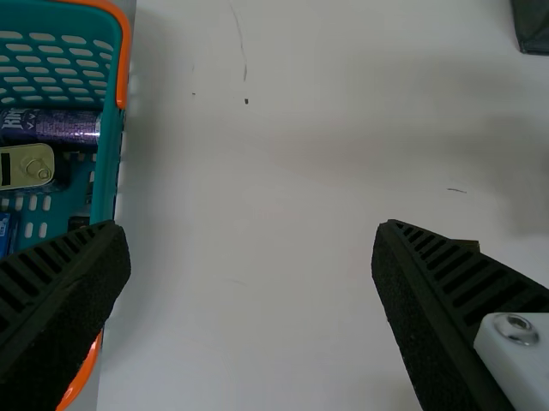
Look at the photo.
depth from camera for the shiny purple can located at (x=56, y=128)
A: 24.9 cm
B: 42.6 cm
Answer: B: 42.6 cm
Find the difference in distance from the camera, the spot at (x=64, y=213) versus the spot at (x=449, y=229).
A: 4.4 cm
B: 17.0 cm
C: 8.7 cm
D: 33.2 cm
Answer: C: 8.7 cm
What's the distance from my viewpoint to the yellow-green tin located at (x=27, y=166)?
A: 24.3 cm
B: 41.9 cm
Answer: B: 41.9 cm
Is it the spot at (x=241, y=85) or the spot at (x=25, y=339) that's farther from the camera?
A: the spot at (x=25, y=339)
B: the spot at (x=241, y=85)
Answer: B: the spot at (x=241, y=85)
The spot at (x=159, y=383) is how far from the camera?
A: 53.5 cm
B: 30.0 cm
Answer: B: 30.0 cm
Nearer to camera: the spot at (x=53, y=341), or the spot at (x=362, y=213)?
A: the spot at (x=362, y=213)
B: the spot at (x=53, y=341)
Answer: B: the spot at (x=53, y=341)
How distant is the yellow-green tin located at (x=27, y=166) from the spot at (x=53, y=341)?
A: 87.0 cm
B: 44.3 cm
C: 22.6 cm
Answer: B: 44.3 cm
